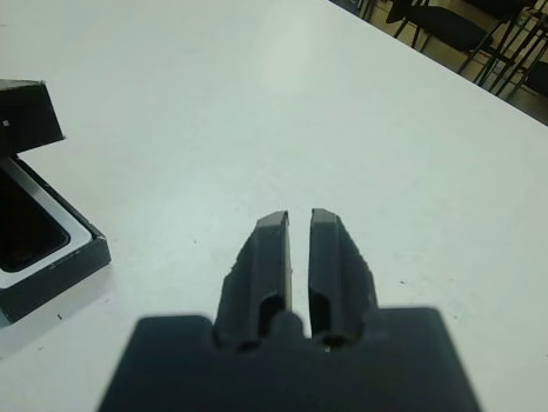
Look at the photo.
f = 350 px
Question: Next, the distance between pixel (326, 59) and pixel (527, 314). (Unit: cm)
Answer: 34.8 cm.

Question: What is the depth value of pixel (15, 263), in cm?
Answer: 15.4 cm.

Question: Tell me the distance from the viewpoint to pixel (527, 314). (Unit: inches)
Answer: 8.8 in.

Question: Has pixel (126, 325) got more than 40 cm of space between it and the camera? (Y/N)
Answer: N.

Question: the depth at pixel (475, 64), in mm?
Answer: 2350 mm.

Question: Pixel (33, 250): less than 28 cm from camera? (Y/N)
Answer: Y.

